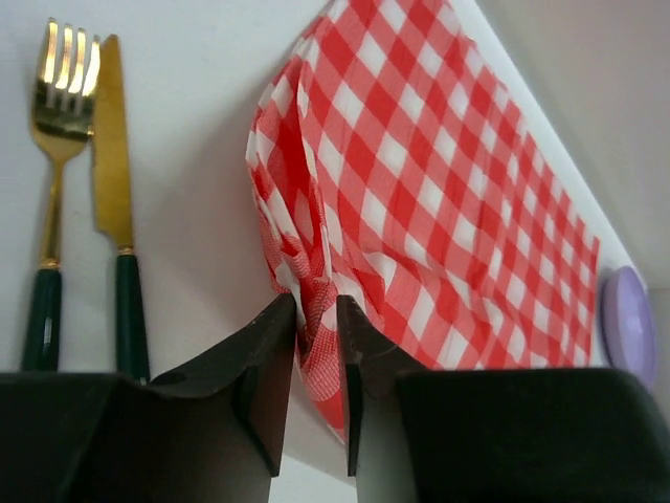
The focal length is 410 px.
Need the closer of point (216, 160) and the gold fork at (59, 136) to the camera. gold fork at (59, 136)
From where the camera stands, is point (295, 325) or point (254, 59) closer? point (295, 325)
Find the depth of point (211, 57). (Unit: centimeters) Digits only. 24.3
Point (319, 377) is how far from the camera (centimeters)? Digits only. 15.6
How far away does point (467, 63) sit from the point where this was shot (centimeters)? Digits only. 42.4
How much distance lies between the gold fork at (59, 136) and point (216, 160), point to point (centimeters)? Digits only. 7.6
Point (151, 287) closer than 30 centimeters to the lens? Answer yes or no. yes
